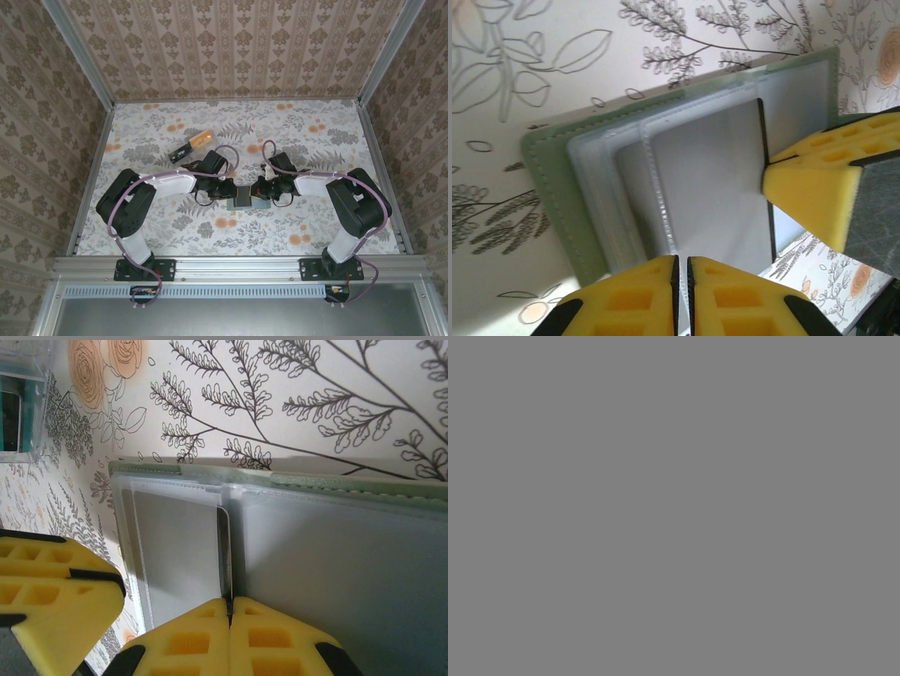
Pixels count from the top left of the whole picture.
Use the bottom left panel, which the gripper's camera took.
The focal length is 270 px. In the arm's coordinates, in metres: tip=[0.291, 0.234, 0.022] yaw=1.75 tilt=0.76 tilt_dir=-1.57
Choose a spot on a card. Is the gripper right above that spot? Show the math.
Card: pixel (224, 550)
Where the gripper would land: (245, 599)
Offset right in the image ≈ -0.009 m
Offset up in the image ≈ 0.017 m
Image right, in the arm's axes = (cos(yaw), sin(yaw)) = (cos(1.75), sin(1.75)) = (-0.178, 0.984)
Image up, in the arm's axes = (-sin(yaw), cos(yaw)) = (-0.984, -0.178)
Move = offset right × image right + offset up × image up = -0.009 × (-0.178, 0.984) + 0.017 × (-0.984, -0.178) = (-0.015, -0.012) m
Goal = tip + move = (0.291, 0.234) + (-0.015, -0.012) = (0.276, 0.222) m
Distance to move = √((-0.015)² + (-0.012)²) = 0.019 m
Lined up (within 0.02 m)? 0.019 < 0.02, so yes
